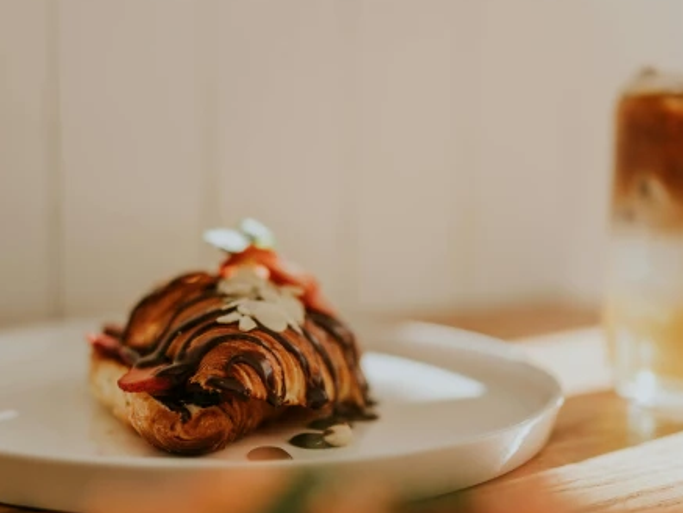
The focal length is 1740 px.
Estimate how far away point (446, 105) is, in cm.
109.9
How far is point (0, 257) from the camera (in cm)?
95.2
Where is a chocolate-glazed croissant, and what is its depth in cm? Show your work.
Pixel: (228, 355)
Endpoints: (91, 377), (350, 337)
Apparent span = √((350 - 91)² + (377 - 337)²) = 262 px
Actual span ≈ 11.2 cm
Distance from the camera = focal length · actual span / apparent span = 1740 · 11.2 / 262 = 74.4 cm
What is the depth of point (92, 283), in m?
0.984
